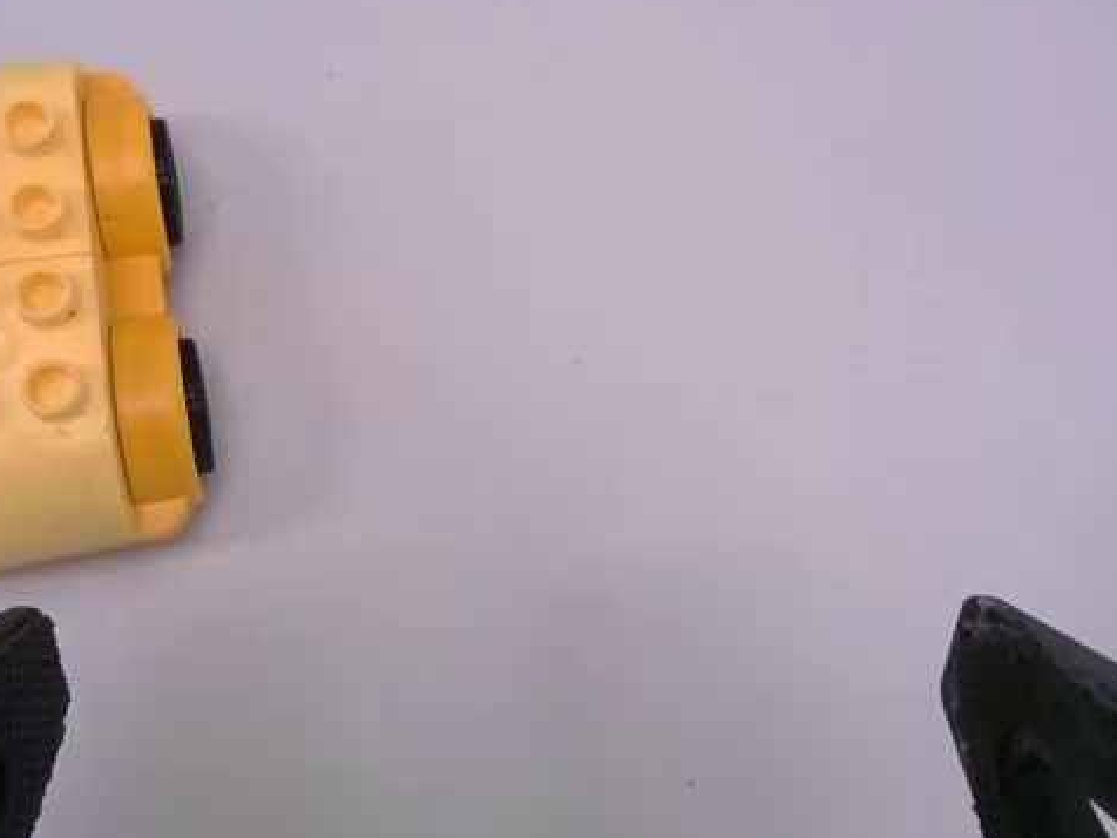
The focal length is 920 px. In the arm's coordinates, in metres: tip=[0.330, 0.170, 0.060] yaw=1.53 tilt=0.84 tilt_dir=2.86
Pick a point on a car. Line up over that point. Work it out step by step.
Car: pixel (8, 334)
Where the gripper would land: (381, 657)
Offset right in the image: about -0.068 m
Offset up in the image: about 0.050 m
Image right, in the arm's axes = (cos(yaw), sin(yaw)) = (cos(1.53), sin(1.53)) = (0.041, 0.999)
Image up, in the arm's axes = (-sin(yaw), cos(yaw)) = (-0.999, 0.041)
Move = offset right * image right + offset up * image up = -0.068 * (0.041, 0.999) + 0.050 * (-0.999, 0.041) = (-0.053, -0.066) m
New position = tip + move = (0.330, 0.170) + (-0.053, -0.066) = (0.277, 0.104) m
Length of the move = sqrt((-0.053)^2 + (-0.066)^2) = 0.085 m
Lined up to begin with (within 0.02 m)? 0.085 >= 0.02, so no
